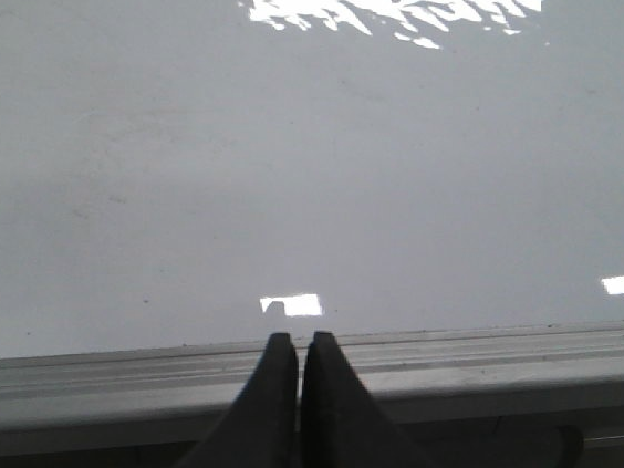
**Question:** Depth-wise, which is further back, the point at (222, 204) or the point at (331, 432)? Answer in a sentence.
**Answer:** Of the point at (222, 204) and the point at (331, 432), the one with the larger depth is the point at (222, 204).

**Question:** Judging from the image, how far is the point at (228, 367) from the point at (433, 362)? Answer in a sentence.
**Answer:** distance from the point at (228, 367) to the point at (433, 362) is roughly 6.6 cm

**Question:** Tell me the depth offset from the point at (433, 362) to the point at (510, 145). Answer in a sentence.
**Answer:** The depth gap between the point at (433, 362) and the farther point at (510, 145) is 3.4 cm.

